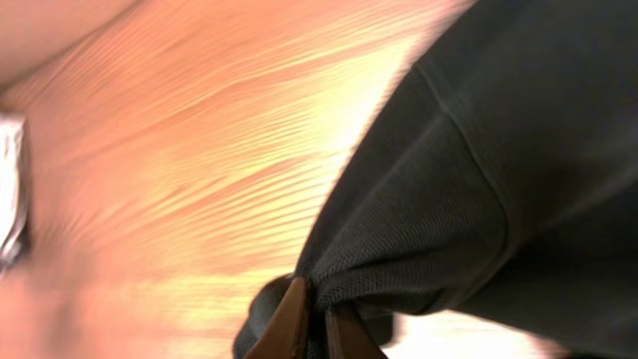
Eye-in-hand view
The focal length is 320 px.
Need to know how much deeper the spot at pixel (87, 219) is than the spot at pixel (600, 191). (Unit: millimetres)

289 mm.

Need to know how much deeper the spot at pixel (73, 196) is than the spot at pixel (165, 115). (Unit: millimetres)

106 mm.

Need to know how much deeper the spot at pixel (124, 116) is than the spot at pixel (495, 23). (Unit: millimetres)

204 mm.

Guess how far the spot at pixel (622, 189) is from the lens. (Unit: millimetres)

227 mm.

How much is the distance from the spot at pixel (600, 191) to the spot at pixel (165, 115), in millimetres?

458 mm.

If I drew a straight line from the spot at pixel (124, 116) to the spot at pixel (73, 196), how long would it be, in millimetres?

190 mm.

Please determine how far apart the spot at pixel (495, 23) and the spot at pixel (87, 219) are. (Unit: millimetres)

611 mm.

